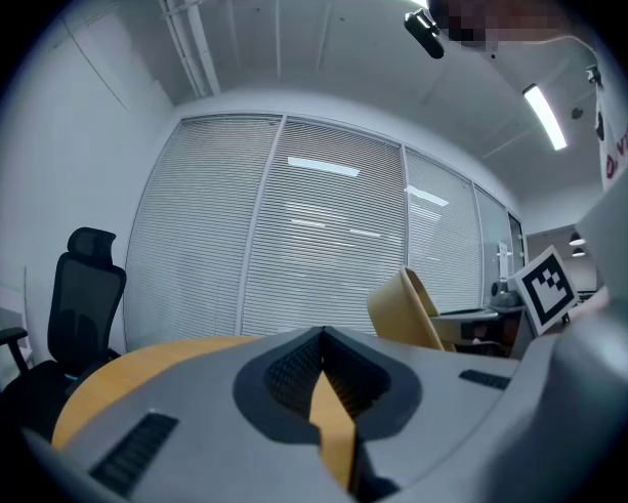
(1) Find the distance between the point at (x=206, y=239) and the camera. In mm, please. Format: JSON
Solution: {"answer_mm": 802}
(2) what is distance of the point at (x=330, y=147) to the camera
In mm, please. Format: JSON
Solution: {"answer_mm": 980}
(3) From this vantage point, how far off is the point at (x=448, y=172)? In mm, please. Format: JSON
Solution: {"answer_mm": 1130}
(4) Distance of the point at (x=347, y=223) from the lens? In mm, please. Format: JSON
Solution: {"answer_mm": 927}
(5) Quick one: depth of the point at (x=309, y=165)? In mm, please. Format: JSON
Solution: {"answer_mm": 940}
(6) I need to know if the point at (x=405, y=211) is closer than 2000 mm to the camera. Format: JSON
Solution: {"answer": true}
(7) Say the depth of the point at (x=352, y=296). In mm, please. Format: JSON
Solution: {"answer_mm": 880}
